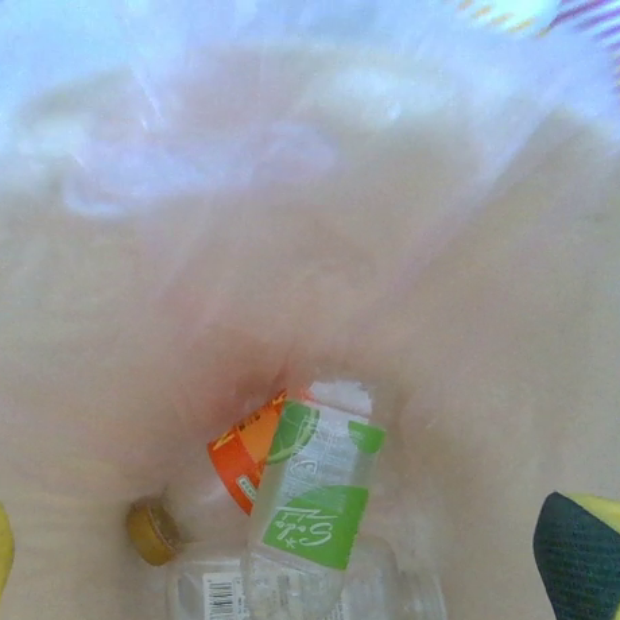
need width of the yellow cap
2.9 cm

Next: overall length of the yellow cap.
4.3 cm

